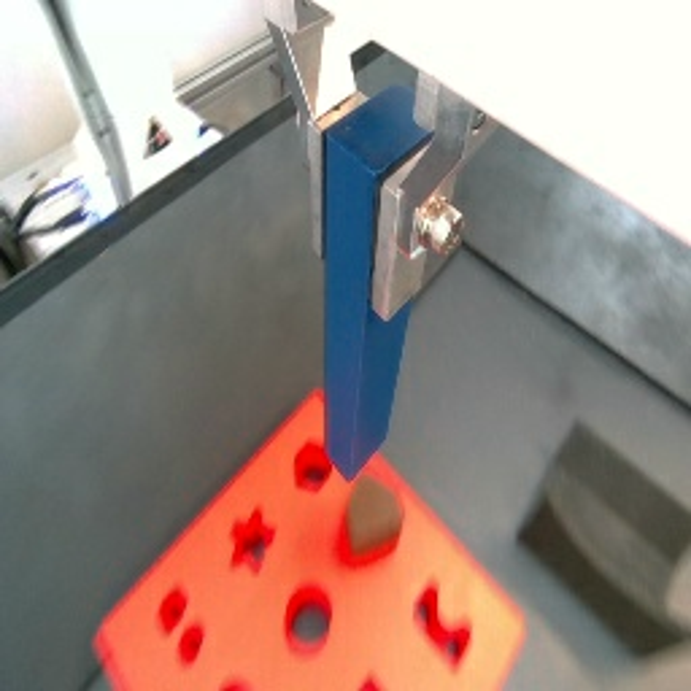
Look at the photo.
(1) Out of point (249, 39) and point (230, 292), which is closer in? Tell me briefly.
Solution: Point (230, 292), by the look of it.
(2) depth of point (44, 427)
Roughly is fine. Tell me briefly.
Solution: Estimated at 32 centimetres.
(3) I need to know if point (246, 387) is closer than 100 centimetres to the camera.
Solution: yes
